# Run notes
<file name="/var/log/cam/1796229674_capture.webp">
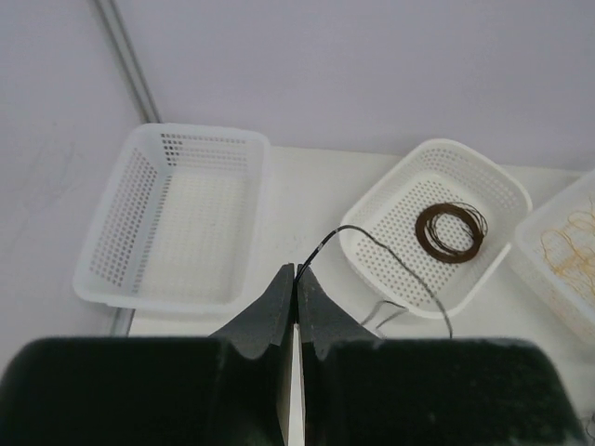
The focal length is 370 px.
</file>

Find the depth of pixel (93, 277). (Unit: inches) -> 22.1
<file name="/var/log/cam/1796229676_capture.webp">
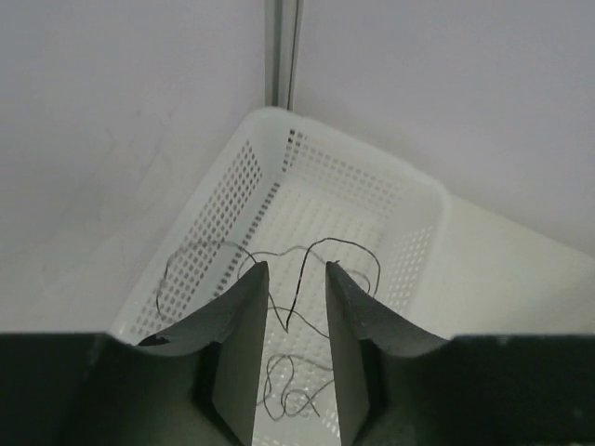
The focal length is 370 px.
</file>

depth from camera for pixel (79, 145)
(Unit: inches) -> 8.3
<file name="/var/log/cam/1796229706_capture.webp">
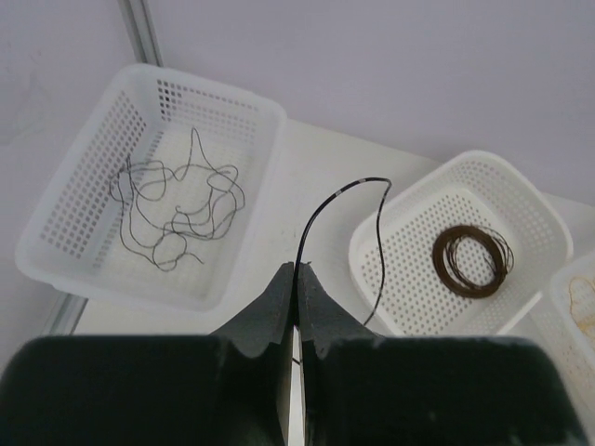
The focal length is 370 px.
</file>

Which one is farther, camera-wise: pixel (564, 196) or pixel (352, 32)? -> pixel (564, 196)
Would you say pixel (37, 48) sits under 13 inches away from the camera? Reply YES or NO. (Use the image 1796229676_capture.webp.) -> YES
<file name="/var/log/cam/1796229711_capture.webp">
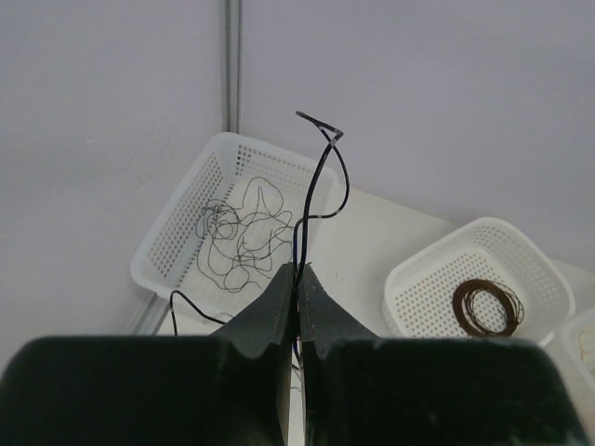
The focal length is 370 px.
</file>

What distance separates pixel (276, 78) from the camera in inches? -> 26.2
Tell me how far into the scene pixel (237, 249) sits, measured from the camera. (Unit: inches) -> 27.9
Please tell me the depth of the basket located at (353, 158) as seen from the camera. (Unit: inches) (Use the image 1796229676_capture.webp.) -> 17.9
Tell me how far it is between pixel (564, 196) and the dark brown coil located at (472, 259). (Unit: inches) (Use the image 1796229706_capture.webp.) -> 10.2
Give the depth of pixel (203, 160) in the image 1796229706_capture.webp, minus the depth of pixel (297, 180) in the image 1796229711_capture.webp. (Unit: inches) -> -5.5
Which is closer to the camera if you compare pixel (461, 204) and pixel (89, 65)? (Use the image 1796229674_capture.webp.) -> pixel (89, 65)
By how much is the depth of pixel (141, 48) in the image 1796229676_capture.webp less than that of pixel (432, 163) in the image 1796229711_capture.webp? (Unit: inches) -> 19.4
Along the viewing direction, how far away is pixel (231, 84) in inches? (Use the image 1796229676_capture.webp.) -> 14.2
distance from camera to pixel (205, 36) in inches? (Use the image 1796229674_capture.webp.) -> 23.3
